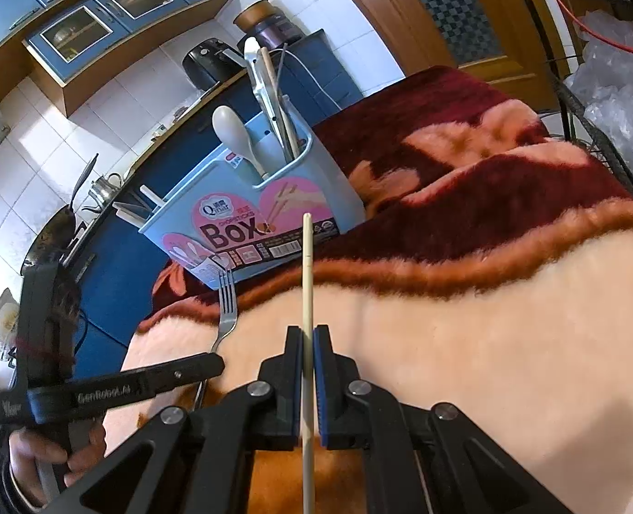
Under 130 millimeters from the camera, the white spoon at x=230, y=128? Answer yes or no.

no

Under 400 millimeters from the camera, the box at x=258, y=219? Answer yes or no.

yes

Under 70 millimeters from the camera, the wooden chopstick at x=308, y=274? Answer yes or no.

no

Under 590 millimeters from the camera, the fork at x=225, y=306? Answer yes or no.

yes

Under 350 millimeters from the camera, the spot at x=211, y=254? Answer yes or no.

yes

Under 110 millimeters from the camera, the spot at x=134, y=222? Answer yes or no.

no

